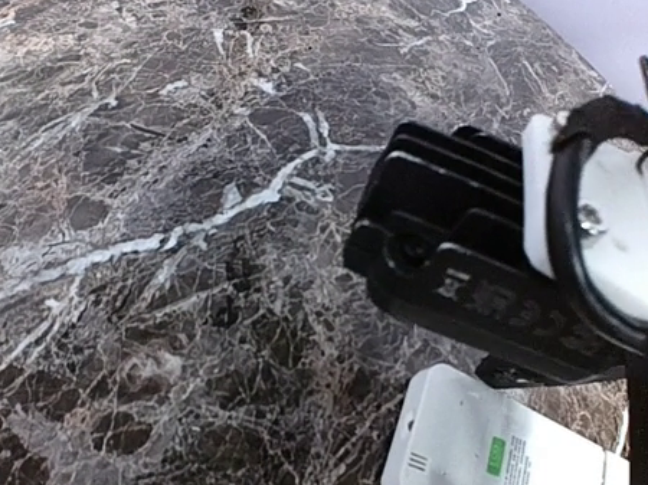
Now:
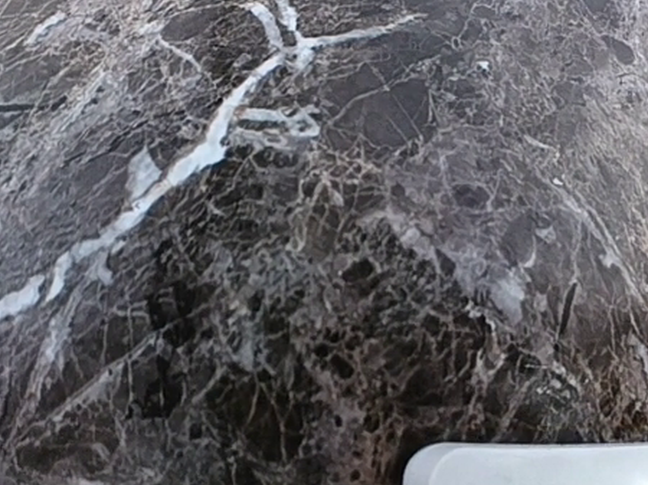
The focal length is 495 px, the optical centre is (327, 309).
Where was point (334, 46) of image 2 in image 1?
[348, 152]
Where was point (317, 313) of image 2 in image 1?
[318, 294]
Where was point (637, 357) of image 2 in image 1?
hidden
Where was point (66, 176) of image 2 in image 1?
[184, 184]
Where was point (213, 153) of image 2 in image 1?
[273, 196]
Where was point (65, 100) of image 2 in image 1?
[186, 139]
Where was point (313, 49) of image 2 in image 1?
[335, 151]
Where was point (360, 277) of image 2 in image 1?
[344, 281]
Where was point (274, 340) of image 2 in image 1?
[293, 302]
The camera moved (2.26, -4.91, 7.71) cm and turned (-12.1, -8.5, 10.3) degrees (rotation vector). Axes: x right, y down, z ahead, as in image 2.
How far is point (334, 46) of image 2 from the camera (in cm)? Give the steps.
In image 1: (348, 152)
Lens distortion: too large to triangulate
Depth ≈ 13.1 cm
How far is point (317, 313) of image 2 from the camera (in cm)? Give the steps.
In image 1: (318, 294)
Lens distortion: small
With the camera's turn undone = (318, 294) rotated by (12.1, 8.5, -10.3) degrees = (380, 182)
Disparity in y = 182 − 313 = -131 px
Pixels from centre = 182 − 309 = -127 px
Depth = (focal length × move down − pixels from centre × move ahead) ÷ disparity = (495 × (-4.91) − (-127) × 7.71) ÷ (-131) = (-2430.45 − (-979.17)) ÷ (-131) = -1451.28 ÷ (-131) = 11.1 cm
